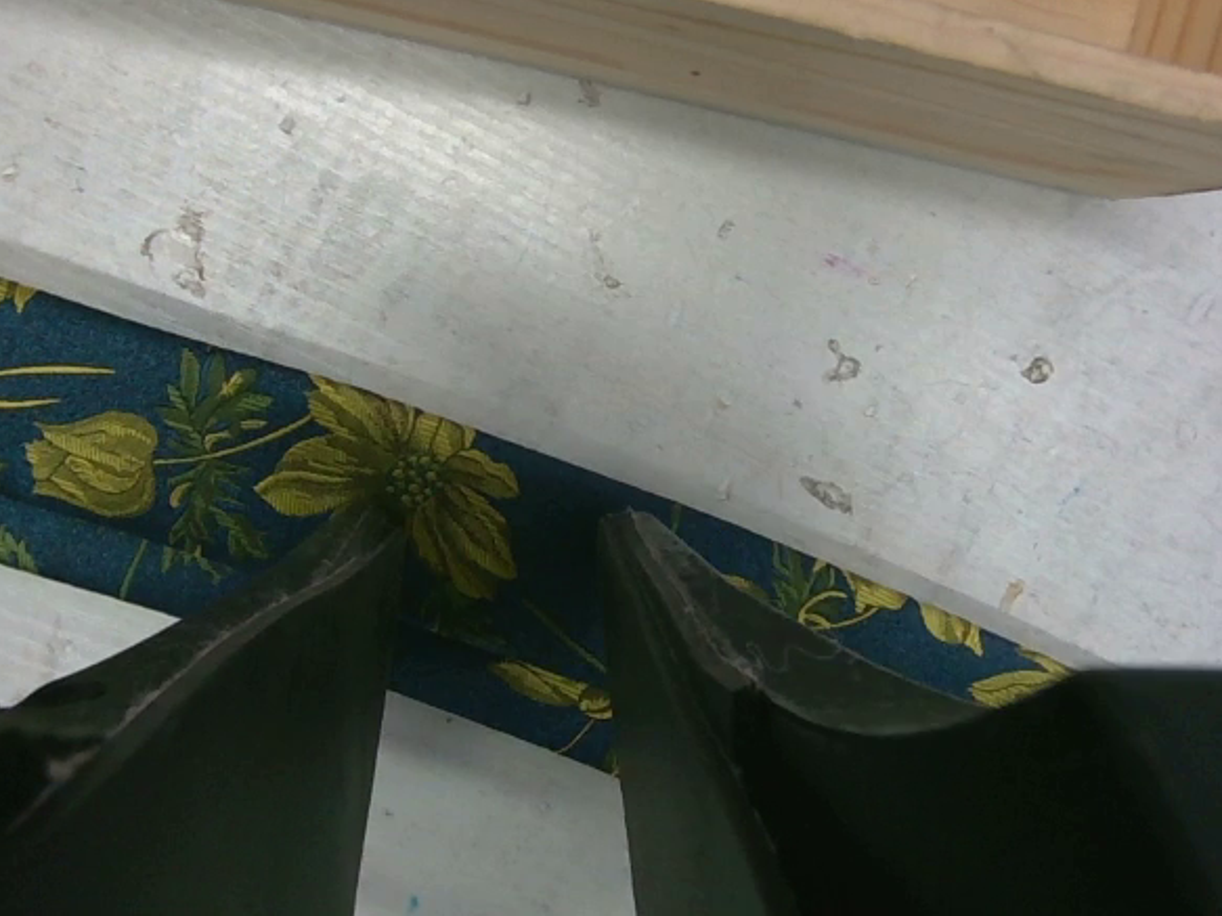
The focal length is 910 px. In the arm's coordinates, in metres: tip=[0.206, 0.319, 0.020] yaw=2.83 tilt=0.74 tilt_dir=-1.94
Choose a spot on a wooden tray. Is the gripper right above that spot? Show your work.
Wooden tray: pixel (1097, 51)
Where the gripper would land: (494, 516)
Error right in the image ≈ 0.071 m
Error up in the image ≈ 0.067 m
Image right, in the arm's axes = (cos(yaw), sin(yaw)) = (cos(2.83), sin(2.83)) = (-0.952, 0.307)
Image up, in the arm's axes = (-sin(yaw), cos(yaw)) = (-0.307, -0.952)
Move = error right · image right + error up · image up = 0.071 · (-0.952, 0.307) + 0.067 · (-0.307, -0.952) = (-0.088, -0.042) m
New position = tip + move = (0.206, 0.319) + (-0.088, -0.042) = (0.118, 0.277) m
Length of the move = √((-0.088)² + (-0.042)²) = 0.098 m
Lined up (within 0.02 m)? 0.098 ≥ 0.02, so no
